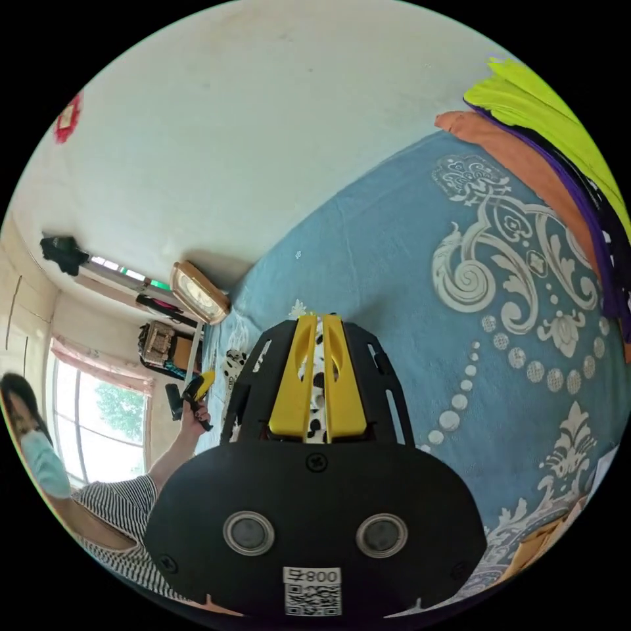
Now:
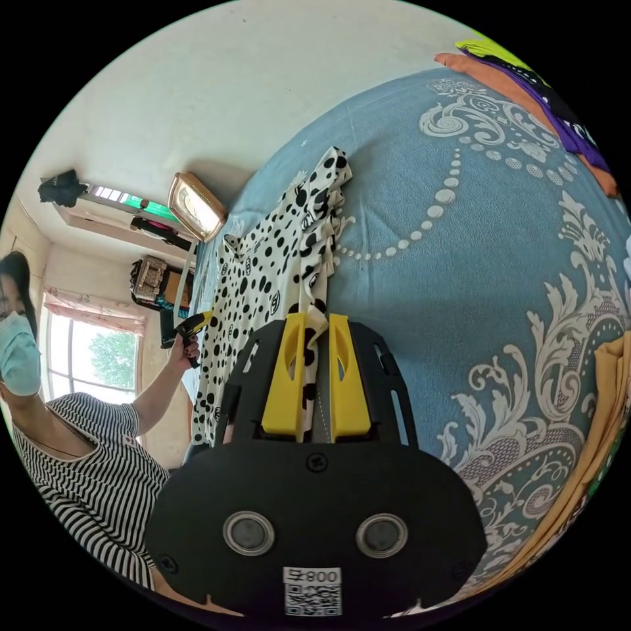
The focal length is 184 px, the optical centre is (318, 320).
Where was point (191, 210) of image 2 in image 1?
[194, 295]
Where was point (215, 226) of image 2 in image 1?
[220, 313]
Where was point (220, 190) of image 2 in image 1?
[221, 279]
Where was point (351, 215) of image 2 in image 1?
hidden
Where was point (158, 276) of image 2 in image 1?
[166, 342]
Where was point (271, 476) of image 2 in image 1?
on the gripper
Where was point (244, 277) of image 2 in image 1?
hidden
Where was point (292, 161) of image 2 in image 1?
[289, 276]
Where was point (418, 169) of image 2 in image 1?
[428, 368]
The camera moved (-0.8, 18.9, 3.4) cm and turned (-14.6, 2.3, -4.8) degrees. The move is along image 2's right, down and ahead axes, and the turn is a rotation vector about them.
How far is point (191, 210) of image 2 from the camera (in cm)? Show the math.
Same point in image 1: (194, 295)
Lens distortion: too large to triangulate
Depth ≈ 77.2 cm
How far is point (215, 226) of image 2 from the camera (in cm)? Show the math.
Same point in image 1: (220, 313)
Lens distortion: too large to triangulate
Depth ≈ 79.5 cm
